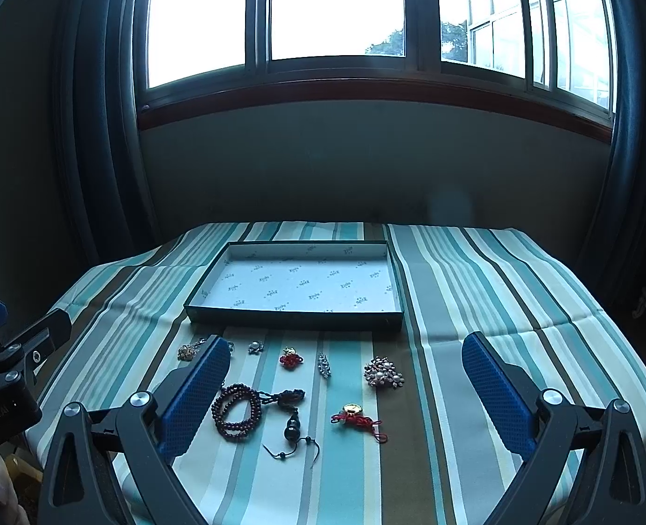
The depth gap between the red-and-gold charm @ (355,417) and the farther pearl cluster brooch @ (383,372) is 0.043 m.
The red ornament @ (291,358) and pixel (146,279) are 0.397 m apart.
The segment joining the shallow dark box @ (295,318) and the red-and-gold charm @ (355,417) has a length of 0.164 m.
